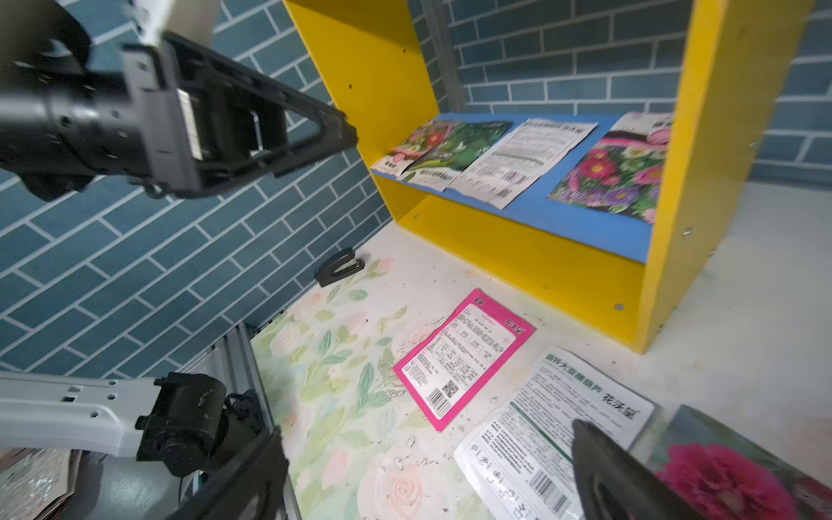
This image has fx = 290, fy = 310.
Would the gripper still be short of the blue board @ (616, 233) after advancing 0.32 m in the direction it points? (yes/no)
=> no
The blue board - right of the hand or not? (yes/no)
=> yes
